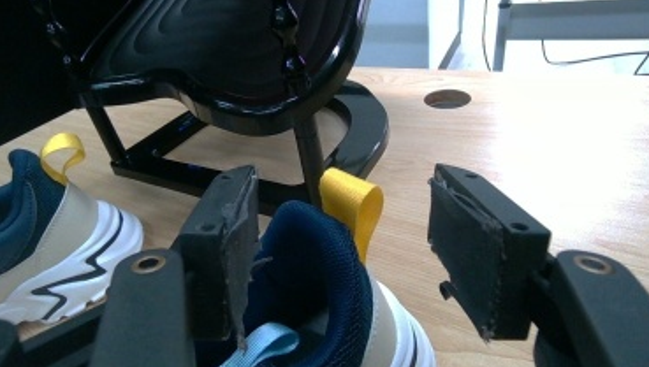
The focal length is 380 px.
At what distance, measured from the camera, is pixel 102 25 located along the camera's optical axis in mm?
372

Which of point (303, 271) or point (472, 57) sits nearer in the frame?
point (303, 271)

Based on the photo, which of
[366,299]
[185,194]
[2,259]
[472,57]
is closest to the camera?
[366,299]

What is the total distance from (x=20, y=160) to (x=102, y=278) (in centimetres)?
9.2

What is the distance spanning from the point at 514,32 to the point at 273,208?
1572mm

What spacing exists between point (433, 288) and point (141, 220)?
24.8 centimetres

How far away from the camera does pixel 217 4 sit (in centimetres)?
33.1

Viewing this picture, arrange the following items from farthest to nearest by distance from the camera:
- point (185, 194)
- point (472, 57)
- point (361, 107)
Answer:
point (472, 57)
point (361, 107)
point (185, 194)

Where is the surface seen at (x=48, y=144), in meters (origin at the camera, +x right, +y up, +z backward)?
(-0.179, 0.025, -0.239)

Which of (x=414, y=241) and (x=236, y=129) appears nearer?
(x=236, y=129)

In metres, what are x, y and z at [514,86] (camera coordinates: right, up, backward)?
(0.209, 0.107, -0.424)

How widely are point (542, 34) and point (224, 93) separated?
63.78 inches

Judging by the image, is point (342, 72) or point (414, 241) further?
point (414, 241)

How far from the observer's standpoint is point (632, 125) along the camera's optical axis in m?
0.336

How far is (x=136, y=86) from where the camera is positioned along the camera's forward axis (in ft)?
0.981

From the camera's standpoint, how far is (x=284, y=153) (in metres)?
0.385

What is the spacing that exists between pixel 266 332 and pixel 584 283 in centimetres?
13.2

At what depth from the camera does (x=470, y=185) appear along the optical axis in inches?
3.55

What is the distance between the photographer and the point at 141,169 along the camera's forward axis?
38.0cm

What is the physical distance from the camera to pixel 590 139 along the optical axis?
329 millimetres

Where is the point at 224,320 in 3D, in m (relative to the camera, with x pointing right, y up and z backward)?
(-0.020, -0.027, -0.075)

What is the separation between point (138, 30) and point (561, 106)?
1.383ft

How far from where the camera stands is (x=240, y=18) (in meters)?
0.306
